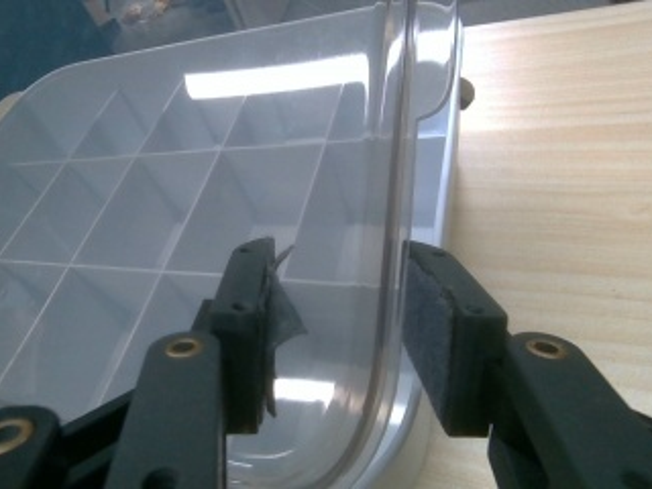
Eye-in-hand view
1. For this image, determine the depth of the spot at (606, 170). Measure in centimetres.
24.4 centimetres
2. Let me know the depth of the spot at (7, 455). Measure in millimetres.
51 millimetres
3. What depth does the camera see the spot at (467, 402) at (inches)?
3.2 inches
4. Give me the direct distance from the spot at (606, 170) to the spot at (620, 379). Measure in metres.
0.115 metres
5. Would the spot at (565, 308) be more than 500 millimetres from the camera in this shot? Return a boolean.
False
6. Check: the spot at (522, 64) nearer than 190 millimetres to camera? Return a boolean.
False
